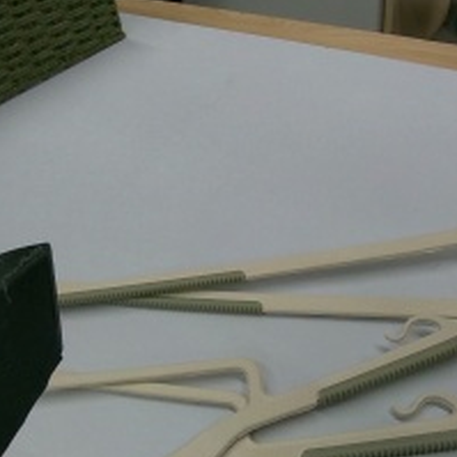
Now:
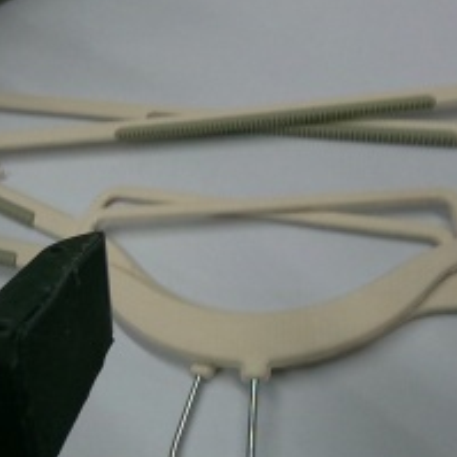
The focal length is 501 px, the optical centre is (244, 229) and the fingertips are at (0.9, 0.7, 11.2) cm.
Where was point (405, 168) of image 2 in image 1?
[218, 337]
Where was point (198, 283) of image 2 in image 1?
out of view
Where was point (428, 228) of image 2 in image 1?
[228, 395]
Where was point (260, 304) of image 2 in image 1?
out of view
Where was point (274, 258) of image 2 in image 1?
[103, 429]
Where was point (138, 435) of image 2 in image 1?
out of view
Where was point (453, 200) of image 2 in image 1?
[248, 370]
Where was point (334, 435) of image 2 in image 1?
out of view
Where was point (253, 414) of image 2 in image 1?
out of view
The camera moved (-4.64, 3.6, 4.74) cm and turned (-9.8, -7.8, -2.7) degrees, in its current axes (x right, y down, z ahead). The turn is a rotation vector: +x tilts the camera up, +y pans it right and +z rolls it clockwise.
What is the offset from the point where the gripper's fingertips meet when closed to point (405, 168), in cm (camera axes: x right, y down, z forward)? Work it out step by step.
In image 1: (218, 337)
Lens distortion: small
Corrected for the turn = (218, 337) rotated by (9.8, 7.8, 2.7) degrees = (283, 250)
Shift in x = 283 - 405 = -122 px
Pixels from centre = 283 - 244 = 39 px
Depth = (focal length * move right - pixels from centre * move ahead) / shift = (501 * (-4.64) - 39 * 4.74) / (-122) = (-2324.64 - 184.86) / (-122) = -2509.5 / (-122) = 20.6 cm
Right of the camera = (x - centre x) * depth / focal length = (405 - 244) * 20.6 / 501 = 6.6 cm
Down from the camera = (y - centre y) * depth / focal length = (168 - 229) * 20.6 / 501 = -2.5 cm
From the fingertips = (right, down, depth) - fingertips = (6.6, -2.5, 20.6) - (0.9, 0.7, 11.2) = (5.7, -3.2, 9.4) cm
If I closed now, would that point be between the fingertips? no
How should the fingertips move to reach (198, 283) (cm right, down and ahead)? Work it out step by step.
In image 1: out of view, so can't triangulate
Depth by eye ~ 19.0 cm
Right of the camera = (x - centre x) * depth / focal length = (198 - 244) * 19.0 / 501 = -1.7 cm
Down from the camera = (y - centre y) * depth / focal length = (283 - 229) * 19.0 / 501 = 2.0 cm
From the fingertips = (right, down, depth) - fingertips = (-1.7, 2.0, 19.0) - (0.9, 0.7, 11.2) = (-2.6, 1.3, 7.8) cm
If I closed now, would that point be between the fingertips? no
